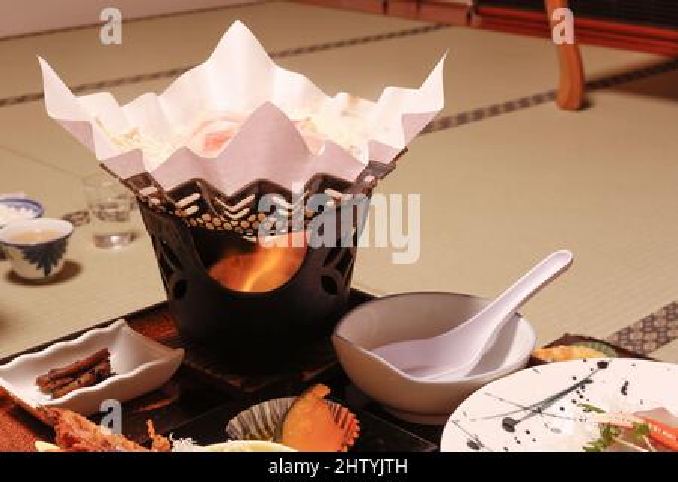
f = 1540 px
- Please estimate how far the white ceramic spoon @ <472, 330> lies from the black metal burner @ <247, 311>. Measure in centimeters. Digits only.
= 14.0
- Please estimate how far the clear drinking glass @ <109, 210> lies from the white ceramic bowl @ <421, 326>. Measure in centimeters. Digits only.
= 57.6
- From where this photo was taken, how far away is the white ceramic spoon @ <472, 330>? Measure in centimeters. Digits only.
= 95.3
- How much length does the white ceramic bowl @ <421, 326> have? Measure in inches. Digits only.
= 4.7
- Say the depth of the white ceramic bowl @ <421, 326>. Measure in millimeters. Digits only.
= 975
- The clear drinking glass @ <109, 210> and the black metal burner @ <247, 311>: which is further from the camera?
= clear drinking glass
